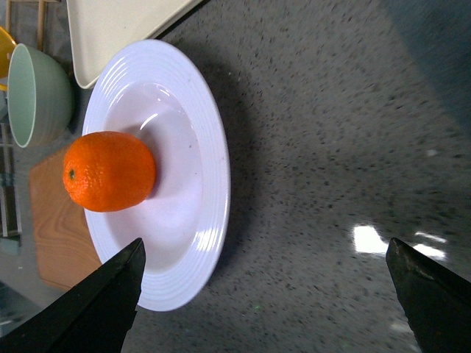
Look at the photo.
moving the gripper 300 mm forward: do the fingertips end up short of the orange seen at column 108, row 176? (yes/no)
No
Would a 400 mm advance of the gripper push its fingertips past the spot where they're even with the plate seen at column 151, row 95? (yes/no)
Yes
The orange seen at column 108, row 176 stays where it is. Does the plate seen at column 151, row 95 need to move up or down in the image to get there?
Down
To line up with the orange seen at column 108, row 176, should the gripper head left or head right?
Left
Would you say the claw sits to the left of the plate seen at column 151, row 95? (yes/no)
No
